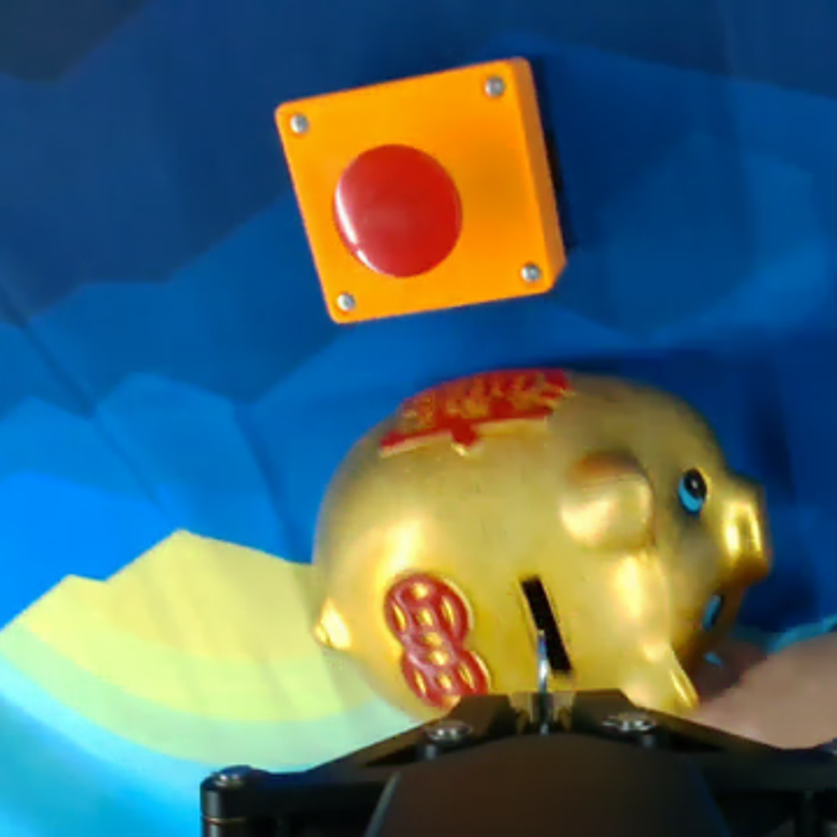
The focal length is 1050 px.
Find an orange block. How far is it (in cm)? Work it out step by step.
Pixel: (417, 159)
Opposite edges: (303, 219), (547, 171)
Span in the image = √((547 - 303)² + (219 - 171)²) = 249 px
Physical span ≈ 8.1 cm
Distance from the camera = focal length × physical span / span in the image = 1050 × 8.1 / 249 = 34.2 cm
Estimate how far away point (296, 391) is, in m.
0.443
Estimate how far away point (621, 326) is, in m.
0.411
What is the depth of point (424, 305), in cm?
35.1
